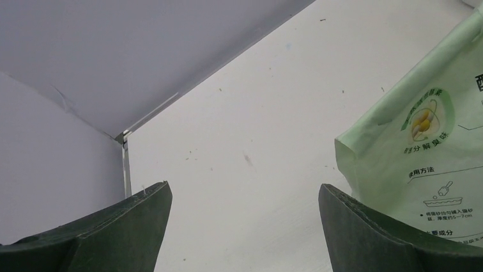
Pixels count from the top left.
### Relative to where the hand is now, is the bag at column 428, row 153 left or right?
right

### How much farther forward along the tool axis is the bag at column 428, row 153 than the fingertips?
4.8 centimetres

